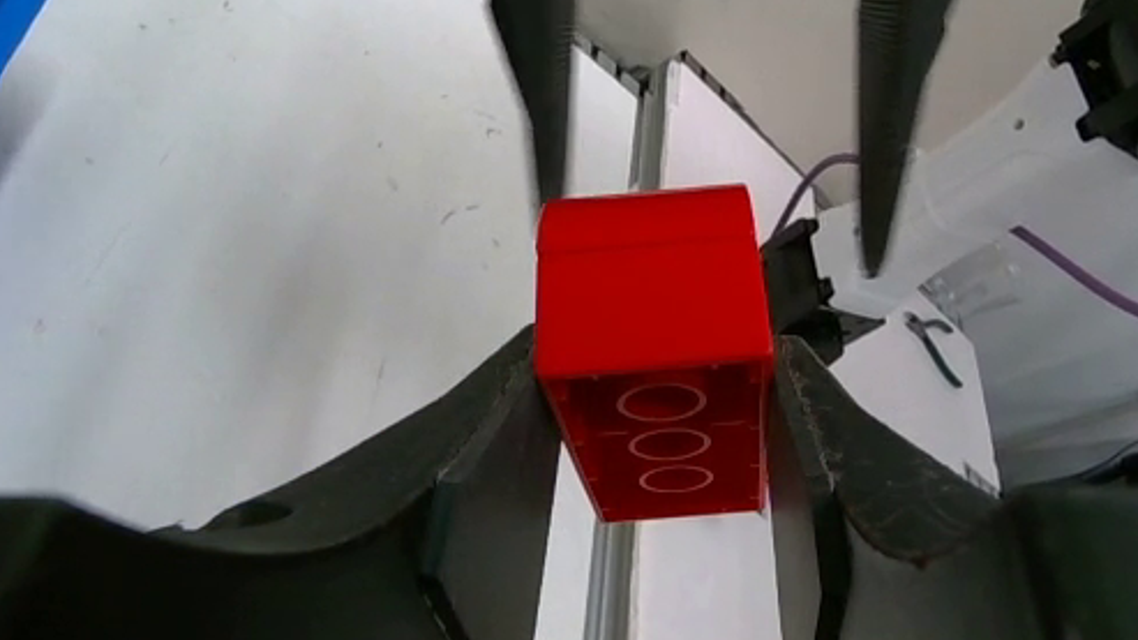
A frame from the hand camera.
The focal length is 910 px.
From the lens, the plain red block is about 120 millimeters away.
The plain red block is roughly 31 millimeters across.
